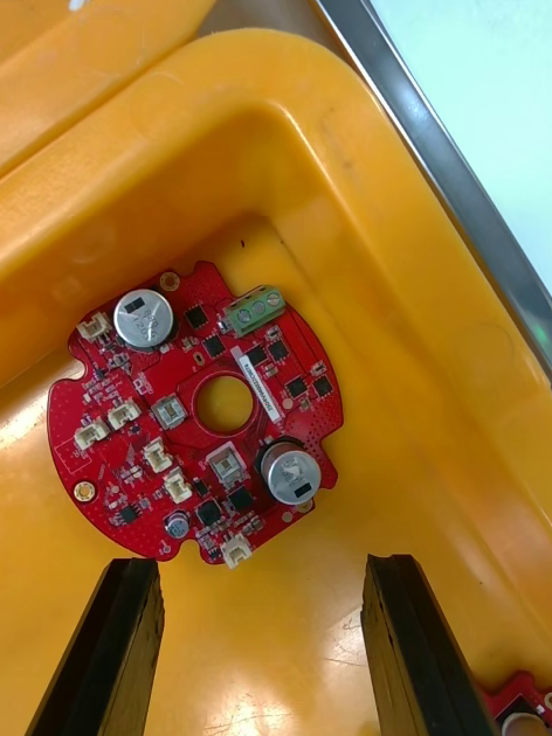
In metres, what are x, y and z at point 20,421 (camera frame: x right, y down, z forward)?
(-0.086, 0.018, 0.152)

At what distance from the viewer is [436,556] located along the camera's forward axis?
0.169 m

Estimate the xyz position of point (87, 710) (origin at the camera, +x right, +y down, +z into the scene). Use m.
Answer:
(-0.028, 0.051, 0.068)

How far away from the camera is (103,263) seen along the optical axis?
112 mm

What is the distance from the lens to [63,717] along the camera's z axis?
0.067m

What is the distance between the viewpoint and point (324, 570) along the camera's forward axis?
166 mm

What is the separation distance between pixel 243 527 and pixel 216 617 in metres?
0.042

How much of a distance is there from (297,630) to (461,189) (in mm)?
164

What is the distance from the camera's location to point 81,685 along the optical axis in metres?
0.072

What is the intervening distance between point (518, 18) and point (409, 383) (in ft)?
0.416

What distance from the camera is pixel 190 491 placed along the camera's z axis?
0.460 ft

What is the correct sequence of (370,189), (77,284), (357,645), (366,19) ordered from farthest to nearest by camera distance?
(357,645) > (366,19) > (77,284) > (370,189)

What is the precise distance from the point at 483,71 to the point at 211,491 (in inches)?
6.41

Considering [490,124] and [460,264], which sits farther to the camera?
[490,124]

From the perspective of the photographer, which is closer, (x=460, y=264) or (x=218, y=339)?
(x=460, y=264)

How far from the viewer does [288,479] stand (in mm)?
136

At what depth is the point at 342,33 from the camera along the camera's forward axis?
0.142 metres
